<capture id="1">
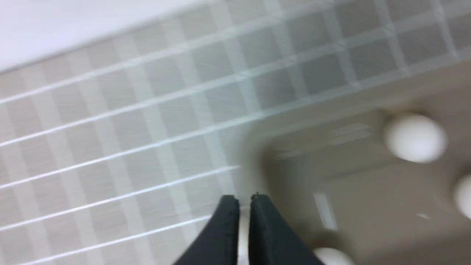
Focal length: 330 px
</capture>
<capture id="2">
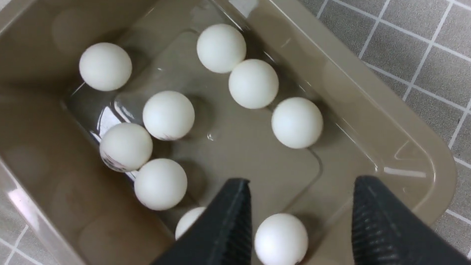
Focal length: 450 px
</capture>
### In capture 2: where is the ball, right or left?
left

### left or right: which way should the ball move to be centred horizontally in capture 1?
left

